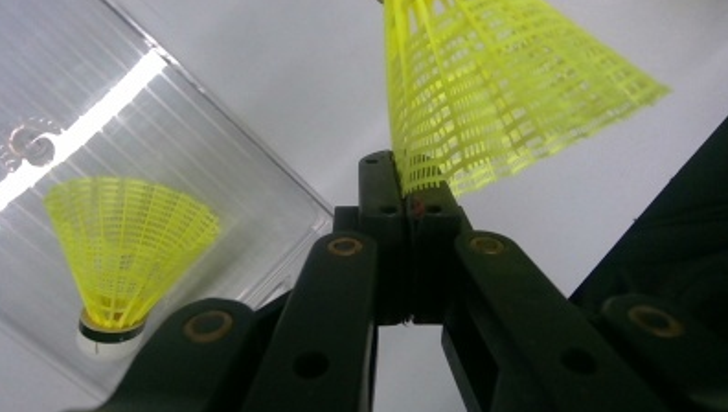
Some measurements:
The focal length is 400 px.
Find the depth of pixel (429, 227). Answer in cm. Around 8.4cm
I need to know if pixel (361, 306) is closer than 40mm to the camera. No
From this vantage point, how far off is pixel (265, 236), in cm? Around 21.5cm
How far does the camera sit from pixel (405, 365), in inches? Around 9.2in
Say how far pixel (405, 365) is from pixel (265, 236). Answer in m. Around 0.112m
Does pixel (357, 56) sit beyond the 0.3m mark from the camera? No
